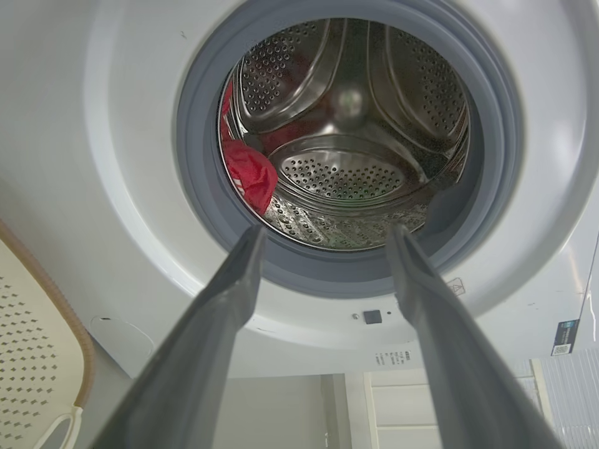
### Depth reading at the surface at [39, 58]? Tell me briefly.
11.4 inches.

### Tell me the distance from the viewpoint to the surface at [279, 141]. Answer in a sentence.
It's about 27.7 inches away.

### Now determine: the surface at [558, 159] or the surface at [396, 322], which is farther from the camera? Answer in a sentence.
The surface at [396, 322] is further.

